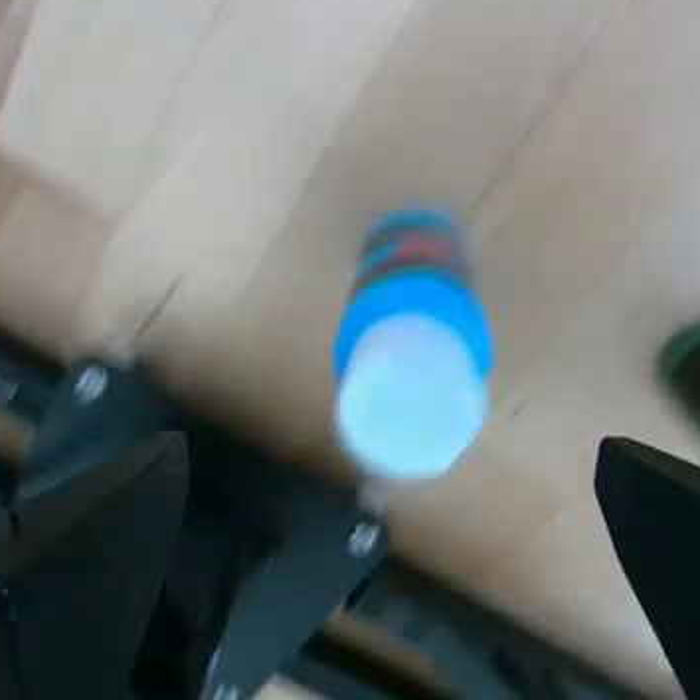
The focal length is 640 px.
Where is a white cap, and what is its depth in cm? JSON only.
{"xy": [414, 386], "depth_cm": 11.6}
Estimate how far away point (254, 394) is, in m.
0.23
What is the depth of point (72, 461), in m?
0.22
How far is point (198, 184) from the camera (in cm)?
20.3
